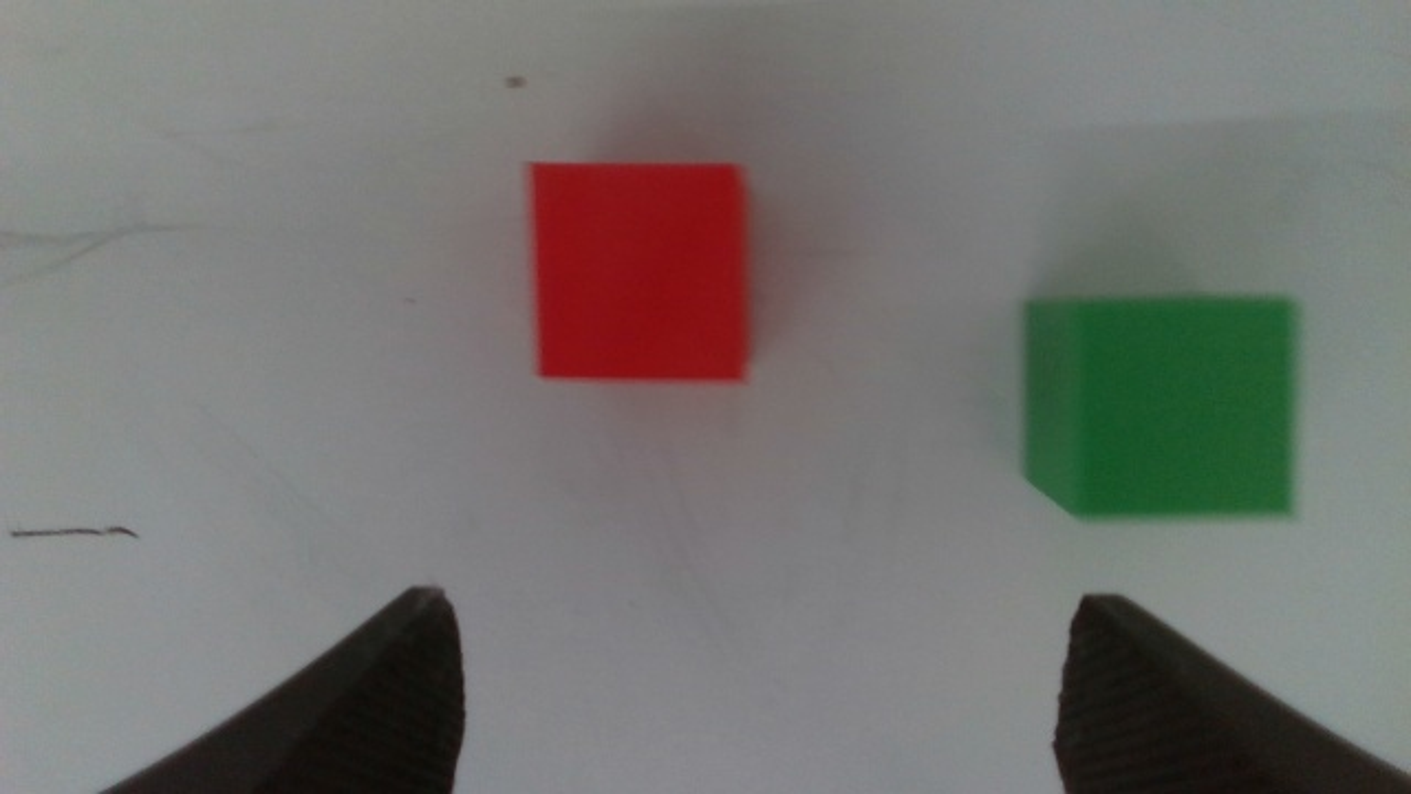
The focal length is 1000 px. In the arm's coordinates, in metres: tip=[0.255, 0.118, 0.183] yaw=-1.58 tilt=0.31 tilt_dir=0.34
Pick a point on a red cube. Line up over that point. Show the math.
Red cube: pixel (640, 270)
Where the gripper would land: (793, 471)
Offset right in the image: about -0.033 m
Offset up in the image: about 0.053 m
Image right, in the arm's axes = (cos(yaw), sin(yaw)) = (cos(-1.58), sin(-1.58)) = (-0.009, -1.000)
Image up, in the arm's axes = (-sin(yaw), cos(yaw)) = (1.000, -0.009)
Move = offset right * image right + offset up * image up = -0.033 * (-0.009, -1.000) + 0.053 * (1.000, -0.009) = (0.053, 0.033) m
New position = tip + move = (0.255, 0.118) + (0.053, 0.033) = (0.308, 0.151) m
Distance to move = sqrt(0.053^2 + 0.033^2) = 0.062 m
Already lined up (within 0.02 m)? 0.062 >= 0.02, so no
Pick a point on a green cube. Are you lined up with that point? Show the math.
Green cube: pixel (1160, 402)
Where the gripper would land: (793, 471)
Offset right in the image: about 0.084 m
Offset up in the image: about 0.024 m
Image right, in the arm's axes = (cos(yaw), sin(yaw)) = (cos(-1.58), sin(-1.58)) = (-0.009, -1.000)
Image up, in the arm's axes = (-sin(yaw), cos(yaw)) = (1.000, -0.009)
Move = offset right * image right + offset up * image up = 0.084 * (-0.009, -1.000) + 0.024 * (1.000, -0.009) = (0.023, -0.084) m
New position = tip + move = (0.255, 0.118) + (0.023, -0.084) = (0.278, 0.034) m
Distance to move = sqrt(0.023^2 + (-0.084)^2) = 0.087 m
Lined up (within 0.02 m)? 0.087 >= 0.02, so no
